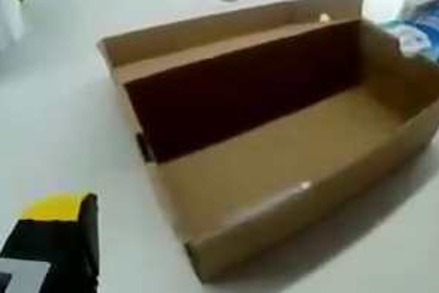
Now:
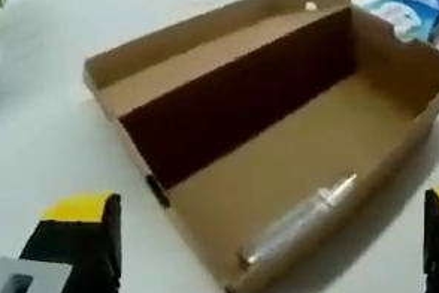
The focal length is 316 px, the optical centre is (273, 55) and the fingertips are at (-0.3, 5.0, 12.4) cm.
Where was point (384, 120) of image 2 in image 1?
[382, 130]
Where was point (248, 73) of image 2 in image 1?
[255, 66]
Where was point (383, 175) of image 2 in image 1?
[371, 177]
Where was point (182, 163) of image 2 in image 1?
[177, 142]
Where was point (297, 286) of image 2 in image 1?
[269, 272]
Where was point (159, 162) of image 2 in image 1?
[154, 133]
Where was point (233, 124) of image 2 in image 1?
[233, 113]
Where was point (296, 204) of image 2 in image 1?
[280, 193]
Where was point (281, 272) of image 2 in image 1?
[250, 254]
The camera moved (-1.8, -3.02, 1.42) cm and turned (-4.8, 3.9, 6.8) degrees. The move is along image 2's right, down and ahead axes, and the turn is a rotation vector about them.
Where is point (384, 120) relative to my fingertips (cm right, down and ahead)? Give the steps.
Same point in image 1: (382, 130)
Lens distortion: small
Corrected for the turn = (382, 130) rotated by (4.8, -3.9, -6.8) degrees = (363, 90)
Parallax in y = 90 − 120 = -30 px
Pixels from centre = 90 − 55 = 35 px
Depth = (focal length × move down − pixels from centre × move ahead) ÷ parallax = (316 × (-3.02) − 35 × 1.42) ÷ (-30) = (-954.32 − 49.7) ÷ (-30) = -1004.02 ÷ (-30) = 33.5 cm
Right of the camera ≈ 12.5 cm
Down from the camera ≈ 7.2 cm
Offset = (right, down, depth) − fingertips = (12.5, 7.2, 33.5) − (-0.3, 5.0, 12.4) = (12.8, 2.2, 21.1) cm
Would closing now pinch that exact spot? no
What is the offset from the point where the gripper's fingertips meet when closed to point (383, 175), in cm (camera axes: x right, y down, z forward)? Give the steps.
Same point in image 1: (371, 177)
Lens distortion: too large to triangulate
Depth by eye ≈ 24.1 cm
Right of the camera ≈ 9.2 cm
Down from the camera ≈ 10.1 cm
Offset = (right, down, depth) − fingertips = (9.2, 10.1, 24.1) − (-0.3, 5.0, 12.4) = (9.5, 5.1, 11.7) cm
Would closing now pinch that exact spot? no
